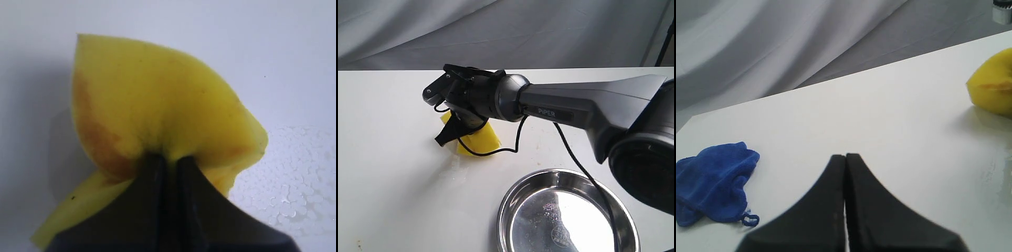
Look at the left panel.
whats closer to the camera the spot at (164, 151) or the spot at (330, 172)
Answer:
the spot at (164, 151)
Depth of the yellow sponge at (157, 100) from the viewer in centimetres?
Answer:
~13cm
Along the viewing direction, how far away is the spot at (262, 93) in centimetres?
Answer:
~23cm
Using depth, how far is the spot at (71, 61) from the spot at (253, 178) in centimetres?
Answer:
~17cm
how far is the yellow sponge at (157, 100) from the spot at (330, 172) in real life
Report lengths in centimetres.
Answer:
~19cm
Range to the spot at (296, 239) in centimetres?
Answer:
~21cm
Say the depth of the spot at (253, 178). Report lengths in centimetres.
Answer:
~21cm
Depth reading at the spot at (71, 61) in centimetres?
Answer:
~18cm
